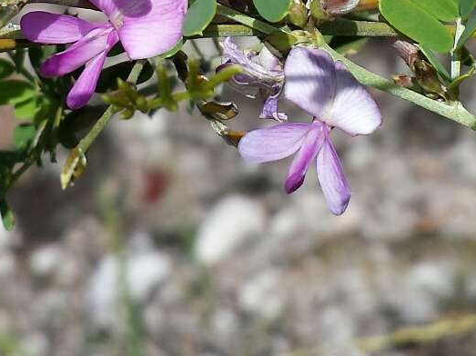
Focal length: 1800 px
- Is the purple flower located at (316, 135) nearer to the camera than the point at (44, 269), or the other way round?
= purple flower located at (316, 135)
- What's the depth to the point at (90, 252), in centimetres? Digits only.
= 46.8
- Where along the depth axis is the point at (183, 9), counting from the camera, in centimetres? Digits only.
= 19.3
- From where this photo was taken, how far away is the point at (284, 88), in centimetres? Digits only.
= 19.0
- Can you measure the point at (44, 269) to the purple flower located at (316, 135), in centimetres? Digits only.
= 29.1
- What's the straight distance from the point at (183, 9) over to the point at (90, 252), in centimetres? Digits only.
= 28.8
